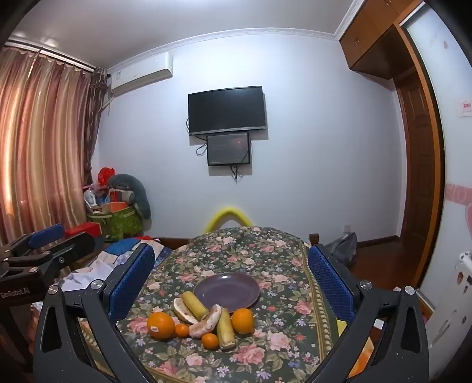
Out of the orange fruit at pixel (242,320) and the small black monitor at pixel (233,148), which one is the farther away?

The small black monitor

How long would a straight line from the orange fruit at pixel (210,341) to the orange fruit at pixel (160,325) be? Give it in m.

0.111 m

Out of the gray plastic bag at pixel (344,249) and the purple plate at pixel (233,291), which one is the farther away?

The gray plastic bag

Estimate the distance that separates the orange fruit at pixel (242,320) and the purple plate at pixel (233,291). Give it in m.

0.172 m

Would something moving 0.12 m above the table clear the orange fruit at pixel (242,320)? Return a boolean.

True

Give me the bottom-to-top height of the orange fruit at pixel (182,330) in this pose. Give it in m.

0.019 m

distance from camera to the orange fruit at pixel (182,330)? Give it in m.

0.310 m

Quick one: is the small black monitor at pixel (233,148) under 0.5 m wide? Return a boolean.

True

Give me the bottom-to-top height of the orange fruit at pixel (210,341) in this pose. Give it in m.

0.026 m

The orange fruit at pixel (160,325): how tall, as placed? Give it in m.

0.043 m

